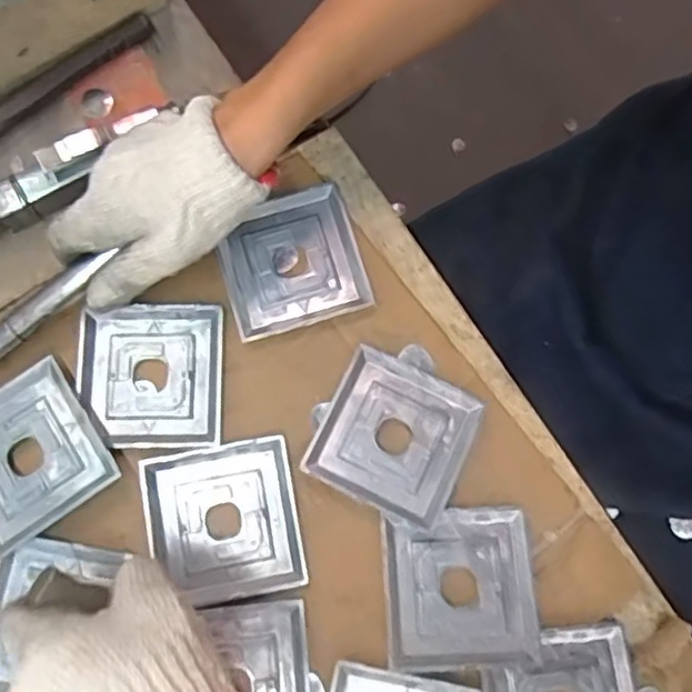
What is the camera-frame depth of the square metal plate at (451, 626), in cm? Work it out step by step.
Edge pixels: (453, 507), (453, 671)
Actual size parallel to the image plane ≈ 9.9 cm
Size in the image = 671 - 507 = 164 px
Focal length ≈ 700 px
Distance = focal length * actual size / size in the image = 700 * 9.9 / 164 = 42.3 cm
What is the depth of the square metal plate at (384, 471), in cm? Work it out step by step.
Edge pixels: (325, 409), (460, 472)
Actual size parallel to the image plane ≈ 9.5 cm
Size in the image = sqrt((460 - 325)^2 + (472 - 409)^2) = 149 px
Distance = focal length * actual size / size in the image = 700 * 9.5 / 149 = 44.6 cm
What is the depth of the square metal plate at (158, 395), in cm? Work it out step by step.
Edge pixels: (76, 375), (222, 375)
Actual size parallel to the image plane ≈ 9.3 cm
Size in the image = 222 - 76 = 146 px
Distance = focal length * actual size / size in the image = 700 * 9.3 / 146 = 44.6 cm
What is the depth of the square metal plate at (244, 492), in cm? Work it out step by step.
Edge pixels: (208, 448), (235, 601)
Actual size parallel to the image plane ≈ 9.5 cm
Size in the image = sqrt((235 - 208)^2 + (601 - 448)^2) = 155 px
Distance = focal length * actual size / size in the image = 700 * 9.5 / 155 = 42.9 cm
